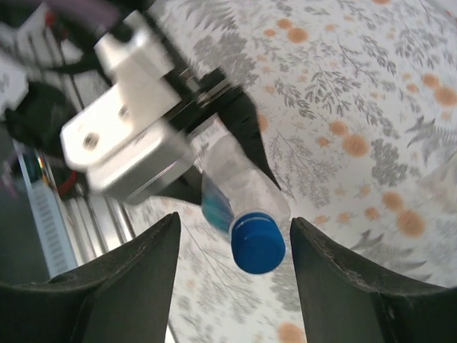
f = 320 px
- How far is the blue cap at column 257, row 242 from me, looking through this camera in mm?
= 172
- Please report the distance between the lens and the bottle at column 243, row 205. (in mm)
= 201
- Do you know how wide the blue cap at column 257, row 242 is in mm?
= 29
